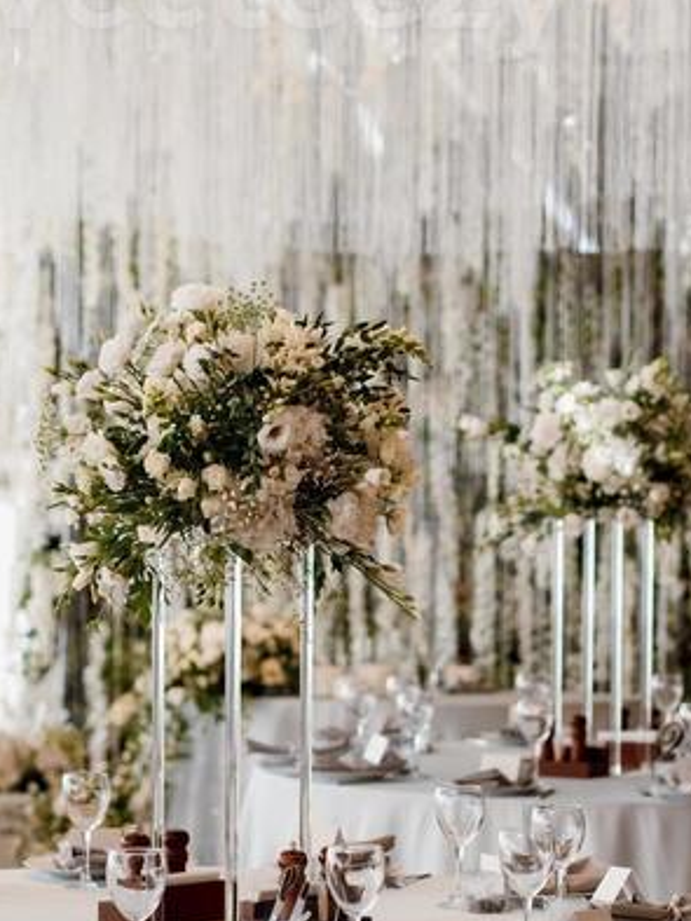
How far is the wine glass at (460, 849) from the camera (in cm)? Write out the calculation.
Edge pixels: (459, 785), (459, 908)
True size ≈ 18.1 cm
Apparent size = 908 - 785 = 123 px
Focal length ≈ 2550 px
Depth = focal length × true size / apparent size = 2550 × 18.1 / 123 = 375.2 cm
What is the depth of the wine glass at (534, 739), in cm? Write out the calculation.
Edge pixels: (530, 685), (530, 782)
True size ≈ 23.8 cm
Apparent size = 782 - 685 = 97 px
Depth = focal length × true size / apparent size = 2550 × 23.8 / 97 = 625.7 cm
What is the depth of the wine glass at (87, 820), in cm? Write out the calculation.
Edge pixels: (85, 771), (85, 885)
True size ≈ 18.4 cm
Apparent size = 885 - 771 = 114 px
Depth = focal length × true size / apparent size = 2550 × 18.4 / 114 = 411.6 cm
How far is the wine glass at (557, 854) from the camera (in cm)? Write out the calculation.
Edge pixels: (557, 803), (557, 895)
True size ≈ 12.9 cm
Apparent size = 895 - 803 = 92 px
Depth = focal length × true size / apparent size = 2550 × 12.9 / 92 = 357.6 cm
